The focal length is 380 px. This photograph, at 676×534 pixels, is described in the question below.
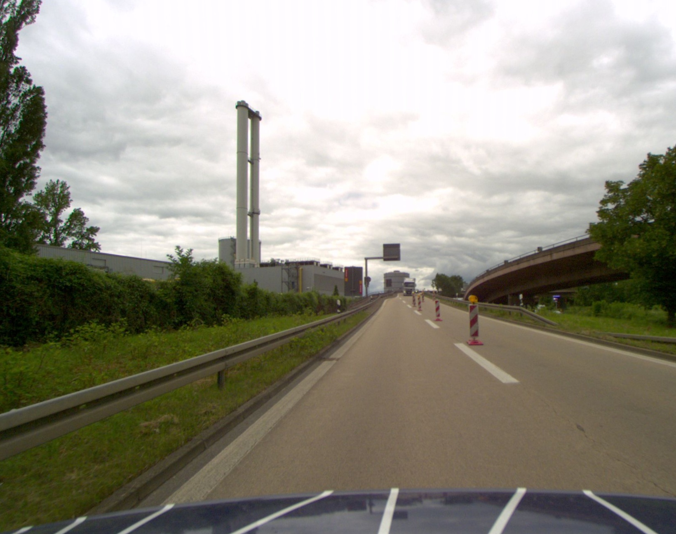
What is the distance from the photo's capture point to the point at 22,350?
10.8 m

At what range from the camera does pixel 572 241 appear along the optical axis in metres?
31.2

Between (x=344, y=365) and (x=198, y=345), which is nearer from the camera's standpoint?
(x=344, y=365)

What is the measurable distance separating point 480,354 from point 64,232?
91420mm

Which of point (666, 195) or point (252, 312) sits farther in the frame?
point (252, 312)

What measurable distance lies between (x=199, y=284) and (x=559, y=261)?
1292 inches

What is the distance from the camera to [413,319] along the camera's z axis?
76.9 ft

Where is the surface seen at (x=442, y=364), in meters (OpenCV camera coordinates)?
(2.56, 2.34, 8.55)

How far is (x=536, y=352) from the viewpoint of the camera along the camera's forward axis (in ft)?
31.1

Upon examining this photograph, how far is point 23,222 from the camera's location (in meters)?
40.0

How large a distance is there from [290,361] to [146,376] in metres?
2.78

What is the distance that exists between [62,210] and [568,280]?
86845 millimetres

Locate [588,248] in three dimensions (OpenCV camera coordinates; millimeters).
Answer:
(21600, -1625, 29291)

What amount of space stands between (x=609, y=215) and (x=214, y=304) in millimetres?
19030

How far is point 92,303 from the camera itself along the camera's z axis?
1260 centimetres

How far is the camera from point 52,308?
11407 mm

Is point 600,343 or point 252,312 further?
point 252,312

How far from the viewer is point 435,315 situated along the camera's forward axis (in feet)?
87.6

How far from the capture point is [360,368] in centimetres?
883

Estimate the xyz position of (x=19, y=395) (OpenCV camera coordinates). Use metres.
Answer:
(-3.82, 1.61, 5.18)

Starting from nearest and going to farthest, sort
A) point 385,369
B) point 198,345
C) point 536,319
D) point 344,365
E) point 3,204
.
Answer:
point 385,369 < point 344,365 < point 198,345 < point 536,319 < point 3,204

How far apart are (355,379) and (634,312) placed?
18434mm

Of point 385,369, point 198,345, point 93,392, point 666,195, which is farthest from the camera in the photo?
point 666,195
